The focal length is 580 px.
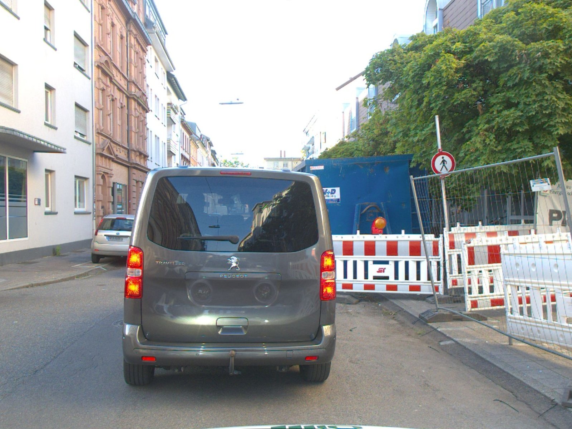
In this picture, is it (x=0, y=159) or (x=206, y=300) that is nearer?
(x=206, y=300)

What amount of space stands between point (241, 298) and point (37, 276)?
1108 centimetres

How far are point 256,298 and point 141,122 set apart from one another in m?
32.6

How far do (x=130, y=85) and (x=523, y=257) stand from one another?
98.5 feet

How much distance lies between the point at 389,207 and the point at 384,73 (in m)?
2.66

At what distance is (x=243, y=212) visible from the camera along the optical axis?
4785 millimetres

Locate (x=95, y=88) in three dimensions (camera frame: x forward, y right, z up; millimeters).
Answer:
(25827, -8527, 5390)

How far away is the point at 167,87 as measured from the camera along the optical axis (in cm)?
4919

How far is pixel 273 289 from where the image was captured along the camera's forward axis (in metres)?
4.75

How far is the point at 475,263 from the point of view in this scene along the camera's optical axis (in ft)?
26.9

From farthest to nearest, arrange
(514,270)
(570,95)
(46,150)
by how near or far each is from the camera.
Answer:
(46,150), (570,95), (514,270)

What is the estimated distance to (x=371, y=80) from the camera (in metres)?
12.1

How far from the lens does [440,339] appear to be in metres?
7.20

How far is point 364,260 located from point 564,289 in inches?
250

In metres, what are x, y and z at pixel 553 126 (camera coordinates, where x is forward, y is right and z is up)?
(8.77, 4.06, 1.28)

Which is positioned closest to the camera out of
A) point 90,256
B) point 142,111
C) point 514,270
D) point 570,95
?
point 514,270

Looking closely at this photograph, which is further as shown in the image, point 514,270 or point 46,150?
point 46,150

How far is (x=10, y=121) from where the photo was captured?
16737mm

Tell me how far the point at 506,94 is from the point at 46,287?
384 inches

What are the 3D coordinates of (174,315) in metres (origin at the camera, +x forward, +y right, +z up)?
(4.62, -0.89, -0.77)

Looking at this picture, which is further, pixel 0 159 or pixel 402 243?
pixel 0 159

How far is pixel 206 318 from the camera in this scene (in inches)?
183

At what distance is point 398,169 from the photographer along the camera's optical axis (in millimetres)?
11846
